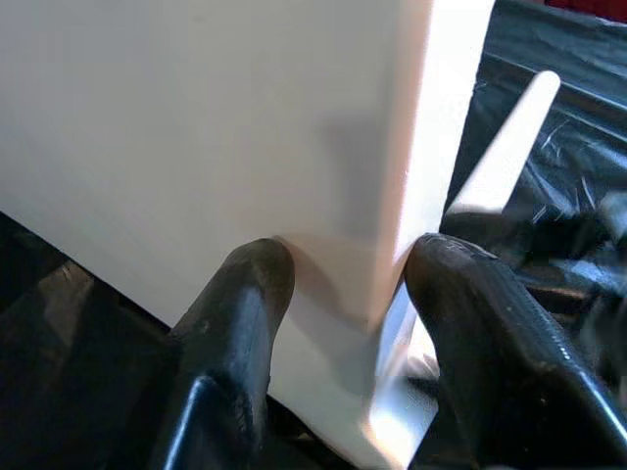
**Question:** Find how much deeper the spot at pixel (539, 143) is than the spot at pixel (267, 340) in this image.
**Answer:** 0.287m behind.

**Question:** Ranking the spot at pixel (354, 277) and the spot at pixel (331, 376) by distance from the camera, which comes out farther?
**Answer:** It's the spot at pixel (331, 376).

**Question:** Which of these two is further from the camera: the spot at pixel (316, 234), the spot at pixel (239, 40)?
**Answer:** The spot at pixel (316, 234) is deeper.

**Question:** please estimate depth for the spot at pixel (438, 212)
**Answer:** It's 0.100m away.

